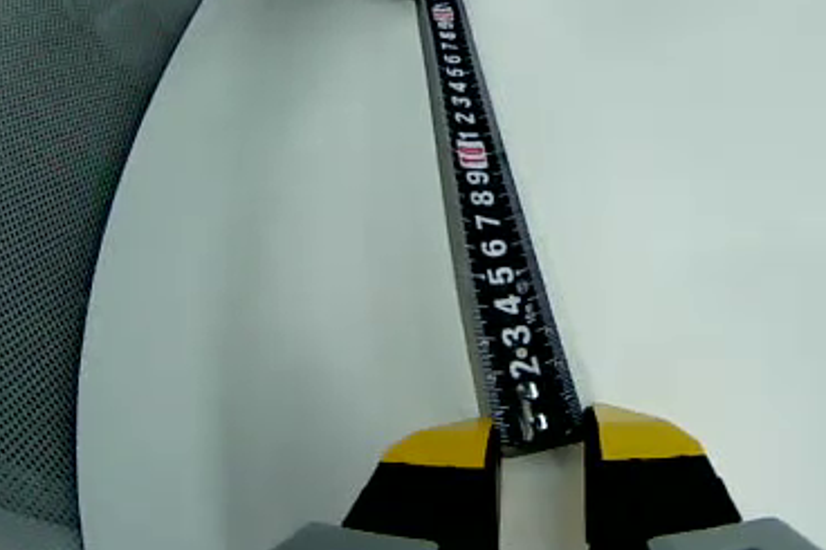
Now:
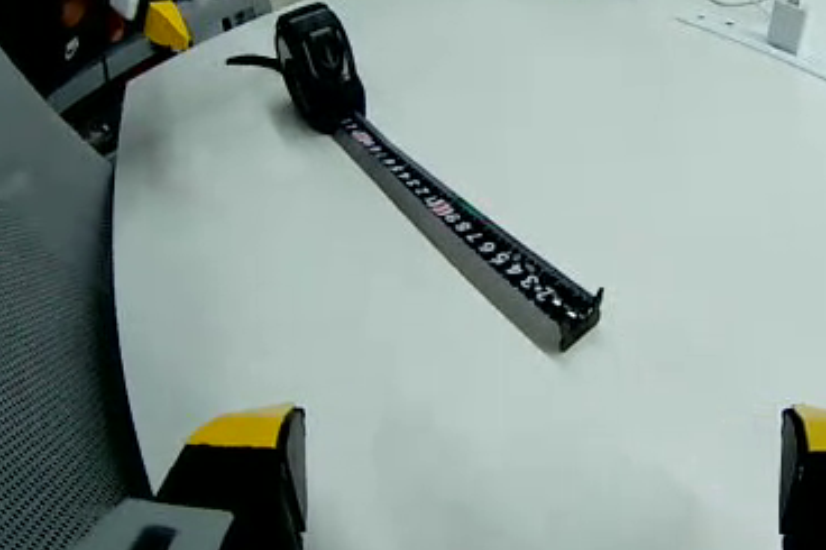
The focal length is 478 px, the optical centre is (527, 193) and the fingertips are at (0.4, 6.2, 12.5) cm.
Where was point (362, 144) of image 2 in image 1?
[436, 25]
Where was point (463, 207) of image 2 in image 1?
[498, 159]
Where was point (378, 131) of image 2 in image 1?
[466, 10]
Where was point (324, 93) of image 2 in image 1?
out of view
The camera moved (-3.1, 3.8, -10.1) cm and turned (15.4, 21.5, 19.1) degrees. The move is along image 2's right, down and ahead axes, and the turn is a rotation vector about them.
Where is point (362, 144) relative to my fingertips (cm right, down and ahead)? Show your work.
Same point in image 1: (436, 25)
Lens distortion: small
Corrected for the turn = (436, 25) rotated by (-15.4, -21.5, -19.1) degrees = (200, 218)
Parallax in x = 200 − 362 = -162 px
Pixels from centre = 200 − 527 = -327 px
Depth = (focal length × move right − pixels from centre × move ahead) / parallax = (478 × (-3.1) − (-327) × (-10.1)) / (-162) = (-1481.8 − 3302.7) / (-162) = -4784.5 / (-162) = 29.5 cm
Right of the camera ≈ -10.7 cm
Down from the camera ≈ -3.1 cm
Offset = (right, down, depth) − fingertips = (-10.7, -3.1, 29.5) − (0.4, 6.2, 12.5) = (-11.1, -9.3, 17.0) cm
Between the fingers? no
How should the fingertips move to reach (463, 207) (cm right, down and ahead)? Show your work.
Same point in image 1: (498, 159)
Lens distortion: small
Corrected for the turn = (498, 159) rotated by (-15.4, -21.5, -19.1) degrees = (316, 337)
Parallax in x = 316 − 463 = -147 px
Pixels from centre = 316 − 527 = -211 px
Depth = (focal length × move right − pixels from centre × move ahead) / parallax = (478 × (-3.1) − (-211) × (-10.1)) / (-147) = (-1481.8 − 2131.1) / (-147) = -3612.9 / (-147) = 24.6 cm
Right of the camera = (x − centre x) × depth / focal length = (463 − 527) × 24.6 / 478 = -3.3 cm
Down from the camera = (y − centre y) × depth / focal length = (207 − 193) × 24.6 / 478 = 0.7 cm
Offset = (right, down, depth) − fingertips = (-3.3, 0.7, 24.6) − (0.4, 6.2, 12.5) = (-3.7, -5.5, 12.1) cm
Between the fingers? no
